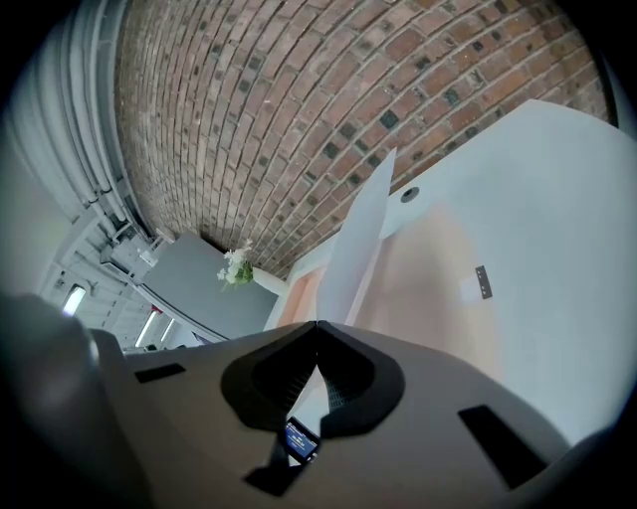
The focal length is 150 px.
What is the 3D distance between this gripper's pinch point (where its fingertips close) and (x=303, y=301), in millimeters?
405

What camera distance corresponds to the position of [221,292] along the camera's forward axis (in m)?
0.888

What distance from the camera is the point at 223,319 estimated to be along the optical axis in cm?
82.2

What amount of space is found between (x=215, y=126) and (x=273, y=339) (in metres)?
0.715

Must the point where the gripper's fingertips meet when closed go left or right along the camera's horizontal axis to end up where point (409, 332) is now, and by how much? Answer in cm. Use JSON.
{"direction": "right", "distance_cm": 13.2}

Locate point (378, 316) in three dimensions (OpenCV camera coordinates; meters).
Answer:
(0.101, 0.113, 0.238)

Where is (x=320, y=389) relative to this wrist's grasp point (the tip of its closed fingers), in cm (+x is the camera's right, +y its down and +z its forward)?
(0.9, 20.8, 11.9)

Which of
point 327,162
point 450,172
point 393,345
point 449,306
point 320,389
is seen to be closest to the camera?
point 393,345

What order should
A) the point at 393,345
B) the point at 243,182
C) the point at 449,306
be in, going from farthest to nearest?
the point at 243,182 → the point at 449,306 → the point at 393,345

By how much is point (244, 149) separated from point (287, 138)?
18.4 cm

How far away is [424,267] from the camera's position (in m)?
0.216

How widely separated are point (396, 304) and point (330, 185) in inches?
16.84

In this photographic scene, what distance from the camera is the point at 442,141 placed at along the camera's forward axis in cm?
28.8

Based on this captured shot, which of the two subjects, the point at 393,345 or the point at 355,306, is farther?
the point at 355,306

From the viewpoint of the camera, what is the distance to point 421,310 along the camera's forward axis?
0.597ft

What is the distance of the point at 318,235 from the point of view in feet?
2.287

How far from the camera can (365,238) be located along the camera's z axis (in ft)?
0.427

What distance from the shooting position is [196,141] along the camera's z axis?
453mm

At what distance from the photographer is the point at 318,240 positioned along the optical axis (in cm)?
72.3

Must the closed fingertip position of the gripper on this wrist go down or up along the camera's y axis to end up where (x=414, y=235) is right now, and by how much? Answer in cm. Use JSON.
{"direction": "up", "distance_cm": 8.6}

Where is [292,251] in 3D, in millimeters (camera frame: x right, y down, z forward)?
(-158, -2, 849)

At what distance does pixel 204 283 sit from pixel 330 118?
3.614 ft

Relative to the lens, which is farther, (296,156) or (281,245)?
(281,245)

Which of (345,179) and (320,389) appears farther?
(345,179)

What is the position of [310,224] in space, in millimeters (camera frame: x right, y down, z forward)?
(-43, -121, 659)

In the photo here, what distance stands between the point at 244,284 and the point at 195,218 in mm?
607

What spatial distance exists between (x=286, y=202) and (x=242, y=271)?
1.128 ft
